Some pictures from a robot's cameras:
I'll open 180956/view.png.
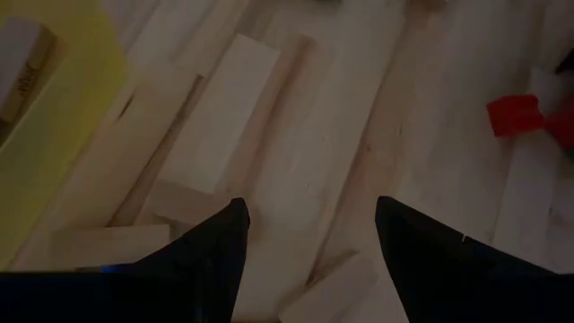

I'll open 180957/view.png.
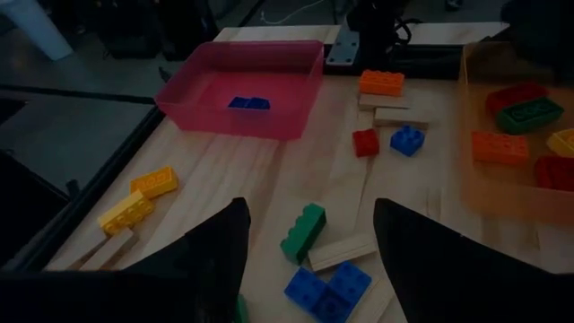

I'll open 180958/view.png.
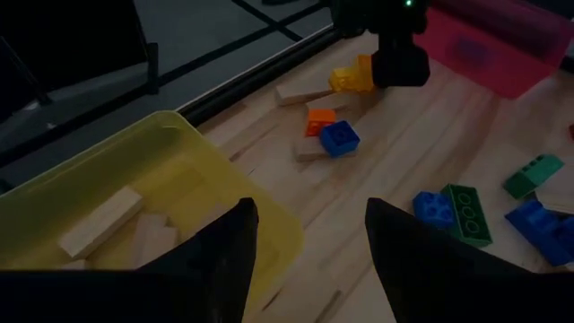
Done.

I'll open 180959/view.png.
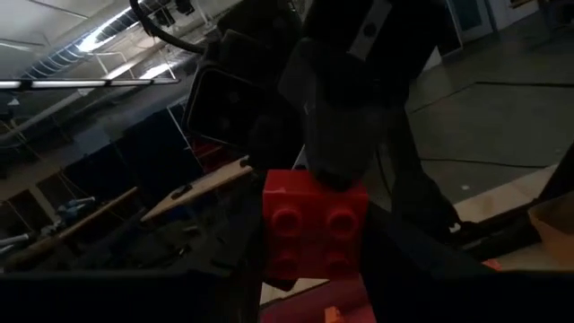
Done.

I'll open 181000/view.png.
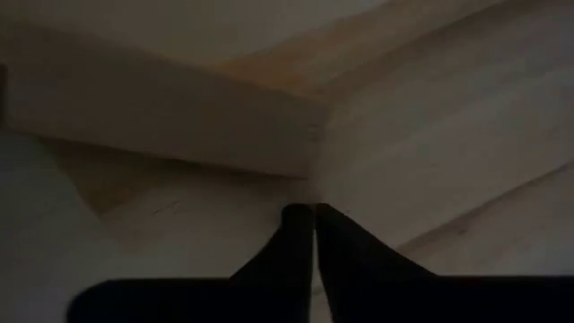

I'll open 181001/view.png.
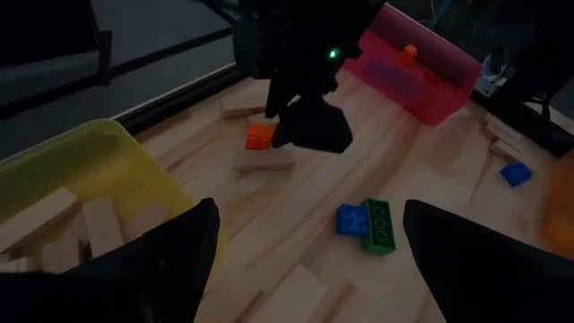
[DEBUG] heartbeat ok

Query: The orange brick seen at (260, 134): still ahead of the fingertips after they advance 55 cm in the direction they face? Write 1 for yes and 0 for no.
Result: 0
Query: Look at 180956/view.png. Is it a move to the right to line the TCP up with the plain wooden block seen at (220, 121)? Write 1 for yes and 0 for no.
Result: 0
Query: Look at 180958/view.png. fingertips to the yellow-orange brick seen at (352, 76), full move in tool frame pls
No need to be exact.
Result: right 7 cm, then up 3 cm, then forward 32 cm
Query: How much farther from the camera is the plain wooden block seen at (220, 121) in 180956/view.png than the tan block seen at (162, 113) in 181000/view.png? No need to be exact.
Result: 16 cm
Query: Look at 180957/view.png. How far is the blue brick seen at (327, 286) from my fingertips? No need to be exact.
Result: 21 cm
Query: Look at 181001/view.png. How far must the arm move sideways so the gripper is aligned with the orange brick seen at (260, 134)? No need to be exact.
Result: left 5 cm
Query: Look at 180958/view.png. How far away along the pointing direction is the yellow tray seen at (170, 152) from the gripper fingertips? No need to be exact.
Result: 20 cm
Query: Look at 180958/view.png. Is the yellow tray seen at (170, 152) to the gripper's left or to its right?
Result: left
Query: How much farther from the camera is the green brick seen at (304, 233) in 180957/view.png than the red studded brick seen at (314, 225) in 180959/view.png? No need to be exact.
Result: 23 cm
